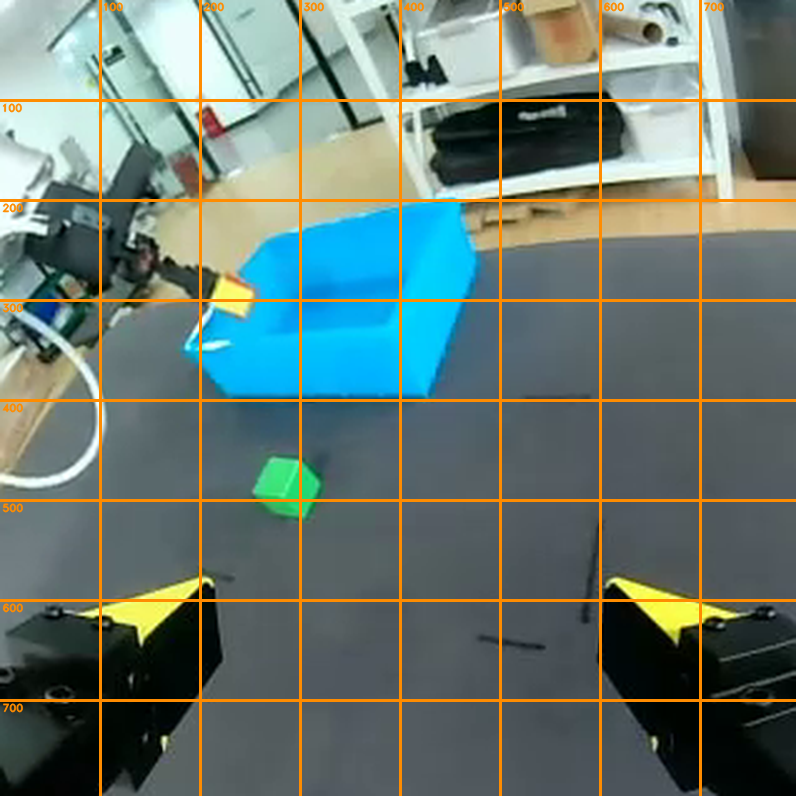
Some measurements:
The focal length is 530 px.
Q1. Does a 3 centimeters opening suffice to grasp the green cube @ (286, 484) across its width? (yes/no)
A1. No

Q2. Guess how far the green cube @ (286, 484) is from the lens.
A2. 34.9 centimeters

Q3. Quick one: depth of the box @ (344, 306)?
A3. 51.5 centimeters

